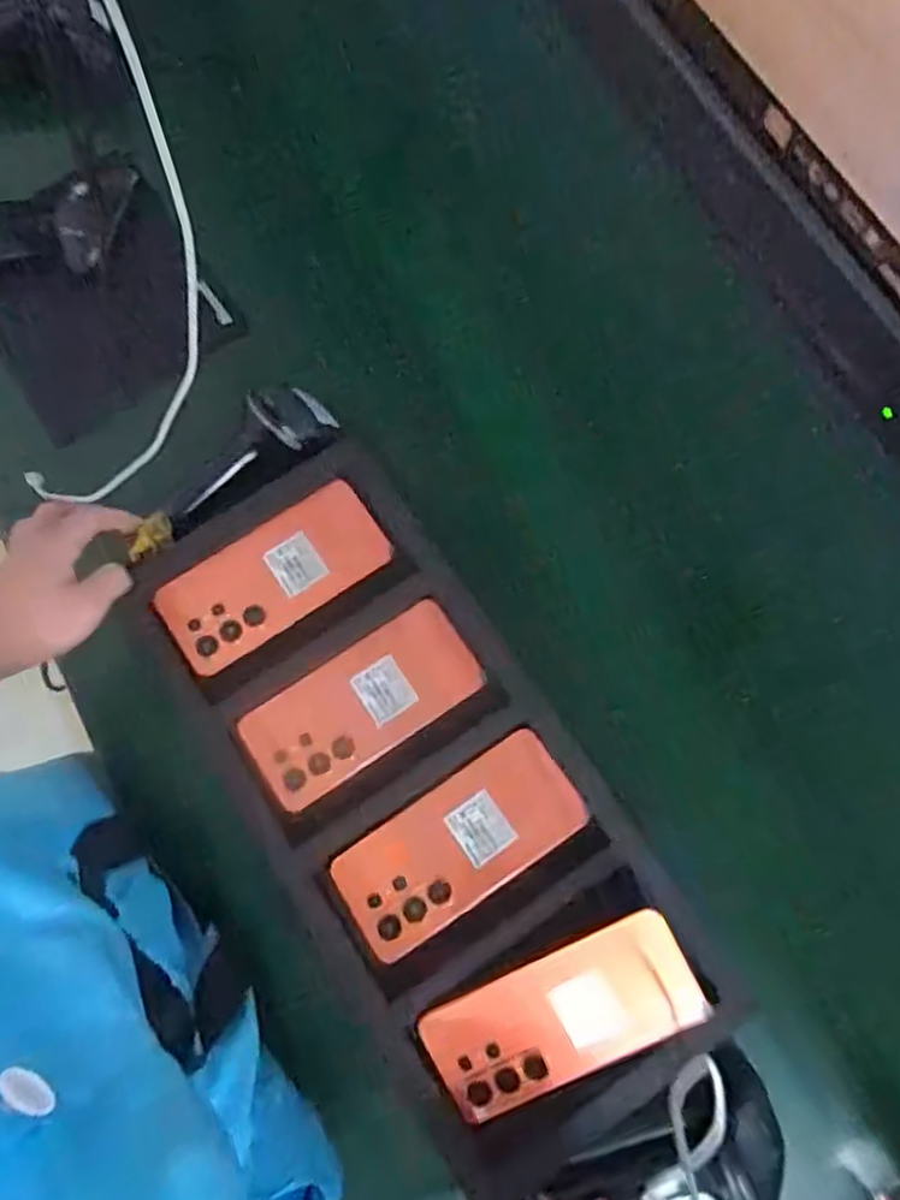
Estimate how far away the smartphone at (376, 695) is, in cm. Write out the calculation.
Edge pixels: (258, 773), (463, 640)
Real span across the view ~ 17.5 cm
Span in the image = sqrt((463 - 258)**2 + (773 - 640)**2) = 244 px
Focal length ~ 780 px
Depth = focal length * real span / span in the image = 780 * 17.5 / 244 = 55.9 cm
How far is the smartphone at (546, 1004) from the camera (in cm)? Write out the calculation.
Edge pixels: (439, 1077), (686, 959)
Real span across the view ~ 17.3 cm
Span in the image = sqrt((686 - 439)**2 + (1077 - 959)**2) = 274 px
Depth = focal length * real span / span in the image = 780 * 17.3 / 274 = 49.2 cm
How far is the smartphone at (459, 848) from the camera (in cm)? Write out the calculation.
Edge pixels: (352, 920), (564, 771)
Real span across the view ~ 17.6 cm
Span in the image = sqrt((564 - 352)**2 + (920 - 771)**2) = 259 px
Depth = focal length * real span / span in the image = 780 * 17.6 / 259 = 53.0 cm
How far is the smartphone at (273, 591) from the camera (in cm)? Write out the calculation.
Edge pixels: (173, 641), (372, 516)
Real span across the view ~ 17.5 cm
Span in the image = sqrt((372 - 173)**2 + (641 - 516)**2) = 235 px
Depth = focal length * real span / span in the image = 780 * 17.5 / 235 = 58.1 cm
